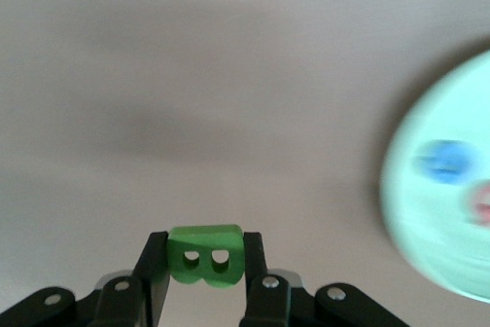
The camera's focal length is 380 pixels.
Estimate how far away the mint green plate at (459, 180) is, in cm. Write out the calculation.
Real size ≈ 16.8 cm
Edges: (459, 67), (459, 293)
Apparent size = 293 − 67 = 226 px
Distance = focal length × real size ÷ apparent size = 380 × 16.8 ÷ 226 = 28.2 cm
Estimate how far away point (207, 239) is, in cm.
14.5
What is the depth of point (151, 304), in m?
0.123
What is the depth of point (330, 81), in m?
0.265
